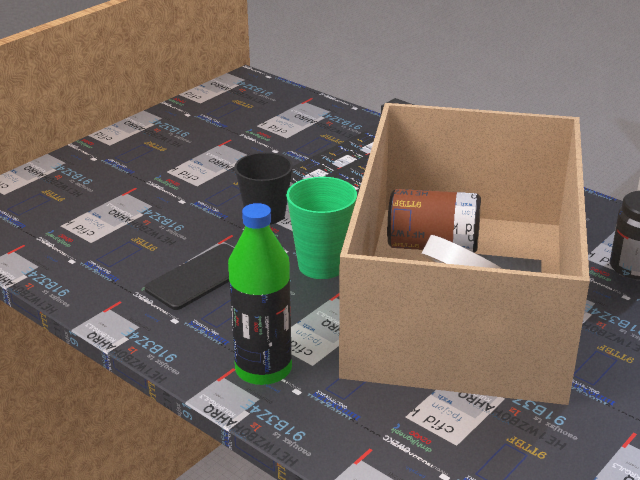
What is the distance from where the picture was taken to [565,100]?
381.6cm

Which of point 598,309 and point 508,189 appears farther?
point 508,189

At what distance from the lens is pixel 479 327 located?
1118 mm

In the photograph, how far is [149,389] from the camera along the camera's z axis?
120.3 cm

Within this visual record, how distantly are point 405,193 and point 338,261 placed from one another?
0.142m

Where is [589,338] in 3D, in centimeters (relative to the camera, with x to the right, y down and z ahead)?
(32.7, 11.9, 125.3)

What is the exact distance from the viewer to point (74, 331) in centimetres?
127.0

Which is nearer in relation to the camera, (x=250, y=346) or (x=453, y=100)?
(x=250, y=346)

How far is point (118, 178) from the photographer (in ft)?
5.196

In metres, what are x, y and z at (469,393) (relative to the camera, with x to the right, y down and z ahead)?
(0.169, 0.174, 1.171)

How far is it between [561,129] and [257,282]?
1.686 feet

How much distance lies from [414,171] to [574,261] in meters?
0.345

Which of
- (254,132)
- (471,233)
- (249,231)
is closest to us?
(249,231)

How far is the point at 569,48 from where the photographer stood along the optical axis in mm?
4221

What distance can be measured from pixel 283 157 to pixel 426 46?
2896 mm

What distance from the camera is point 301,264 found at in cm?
136.1

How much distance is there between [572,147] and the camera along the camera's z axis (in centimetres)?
135.2
